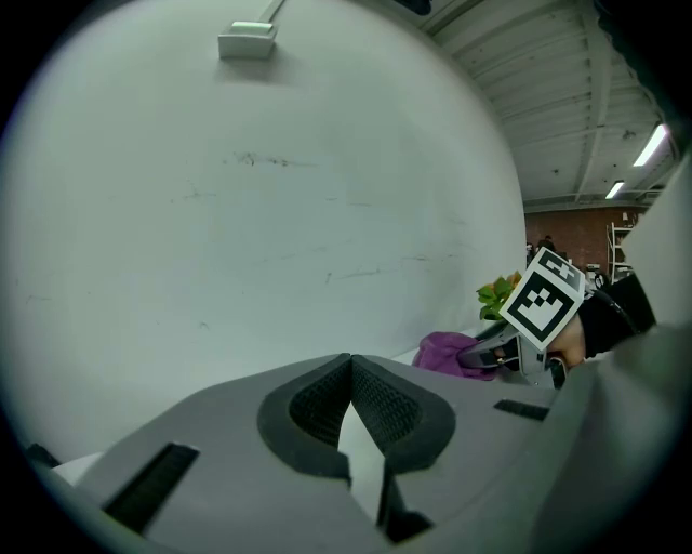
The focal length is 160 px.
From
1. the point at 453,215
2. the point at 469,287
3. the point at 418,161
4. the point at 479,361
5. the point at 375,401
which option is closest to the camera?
the point at 375,401

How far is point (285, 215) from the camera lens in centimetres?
18.3

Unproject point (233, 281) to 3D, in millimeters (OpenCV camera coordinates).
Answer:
(-129, 7, 161)

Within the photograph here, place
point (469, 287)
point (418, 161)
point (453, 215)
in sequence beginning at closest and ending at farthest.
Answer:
point (418, 161), point (453, 215), point (469, 287)

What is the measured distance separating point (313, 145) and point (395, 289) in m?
0.253

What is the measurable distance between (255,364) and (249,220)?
17.5 cm

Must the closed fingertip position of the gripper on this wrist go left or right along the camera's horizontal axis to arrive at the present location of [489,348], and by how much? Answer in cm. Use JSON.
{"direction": "right", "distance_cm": 16.7}

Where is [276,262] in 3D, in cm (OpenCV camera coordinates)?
(-8.4, -1.5, 18.2)

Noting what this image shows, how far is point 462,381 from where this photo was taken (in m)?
0.061

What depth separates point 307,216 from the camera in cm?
19.5

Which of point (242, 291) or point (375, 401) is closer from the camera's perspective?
point (375, 401)

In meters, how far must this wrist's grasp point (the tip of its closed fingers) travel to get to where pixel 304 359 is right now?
0.130

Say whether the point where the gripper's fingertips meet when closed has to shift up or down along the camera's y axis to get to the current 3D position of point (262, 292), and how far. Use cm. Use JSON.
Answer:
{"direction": "up", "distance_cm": 3.3}

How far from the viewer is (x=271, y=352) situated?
7.23 inches

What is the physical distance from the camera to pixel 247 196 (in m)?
0.160

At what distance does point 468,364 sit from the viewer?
0.616ft

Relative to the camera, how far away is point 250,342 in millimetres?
171

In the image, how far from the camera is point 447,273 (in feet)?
1.111

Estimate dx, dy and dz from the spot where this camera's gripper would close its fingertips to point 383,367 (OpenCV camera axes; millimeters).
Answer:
(13, 1, -22)

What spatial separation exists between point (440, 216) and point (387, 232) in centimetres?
16.4

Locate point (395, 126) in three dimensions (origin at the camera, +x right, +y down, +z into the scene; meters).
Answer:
(0.093, -0.295, 0.248)

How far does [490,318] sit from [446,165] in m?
0.367

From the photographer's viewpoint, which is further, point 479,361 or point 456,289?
point 456,289

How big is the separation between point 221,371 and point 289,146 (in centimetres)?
30.0

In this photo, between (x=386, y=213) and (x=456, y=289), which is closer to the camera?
(x=386, y=213)

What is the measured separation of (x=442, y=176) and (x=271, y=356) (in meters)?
0.484

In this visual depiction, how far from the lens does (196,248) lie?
0.140 metres
